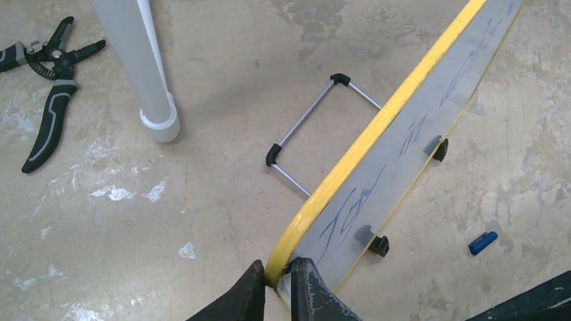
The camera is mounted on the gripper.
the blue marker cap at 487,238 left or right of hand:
Right
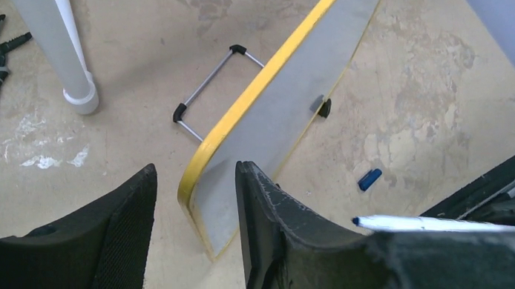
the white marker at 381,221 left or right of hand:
Right
